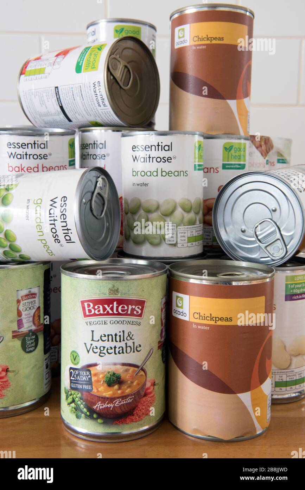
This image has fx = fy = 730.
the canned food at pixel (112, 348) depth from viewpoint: 0.491 metres
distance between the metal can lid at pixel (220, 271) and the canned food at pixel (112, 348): 0.103 metres
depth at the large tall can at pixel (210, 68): 0.602 metres
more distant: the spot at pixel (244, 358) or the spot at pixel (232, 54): the spot at pixel (232, 54)
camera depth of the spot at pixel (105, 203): 0.538 metres
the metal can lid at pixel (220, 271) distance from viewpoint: 0.538 metres
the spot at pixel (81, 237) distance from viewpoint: 0.496 metres
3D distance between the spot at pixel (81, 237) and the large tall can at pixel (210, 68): 0.201 metres
